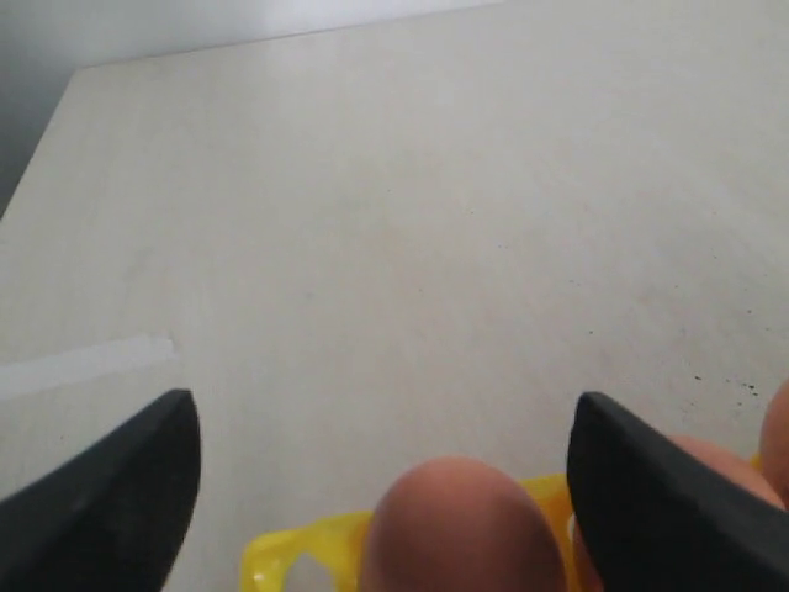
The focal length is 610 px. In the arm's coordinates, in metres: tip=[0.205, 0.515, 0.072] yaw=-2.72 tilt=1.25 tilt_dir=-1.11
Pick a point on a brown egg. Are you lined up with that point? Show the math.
Brown egg: at (450, 524)
Going straight down, the gripper lands at: (394, 466)
Offset right in the image ≈ 0.011 m
Offset up in the image ≈ -0.017 m
Image right, in the arm's axes = (cos(yaw), sin(yaw)) = (cos(-2.72), sin(-2.72)) = (-0.912, -0.409)
Image up, in the arm's axes = (-sin(yaw), cos(yaw)) = (0.409, -0.912)
Move = offset right × image right + offset up × image up = 0.011 × (-0.912, -0.409) + (-0.017) × (0.409, -0.912) = (-0.017, 0.011) m
Target = tip + move = (0.205, 0.515) + (-0.017, 0.011) = (0.188, 0.526) m
Length of the move = √((-0.017)² + 0.011²) = 0.02025 m
Lined up (within 0.02 m)? 0.02025 ≥ 0.02, so no
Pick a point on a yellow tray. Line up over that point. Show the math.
Yellow tray: at (277, 561)
Going straight down, the gripper lands at: (394, 466)
Offset right in the image ≈ -0.031 m
Offset up in the image ≈ 0.000 m
Image right, in the arm's axes = (cos(yaw), sin(yaw)) = (cos(-2.72), sin(-2.72)) = (-0.912, -0.409)
Image up, in the arm's axes = (-sin(yaw), cos(yaw)) = (0.409, -0.912)
Move = offset right × image right + offset up × image up = -0.031 × (-0.912, -0.409) + 0.000 × (0.409, -0.912) = (0.028, 0.013) m
Target = tip + move = (0.205, 0.515) + (0.028, 0.013) = (0.233, 0.528) m
Length of the move = √(0.028² + 0.013²) = 0.031 m
Lined up to begin with (within 0.02 m)? 0.031 ≥ 0.02, so no
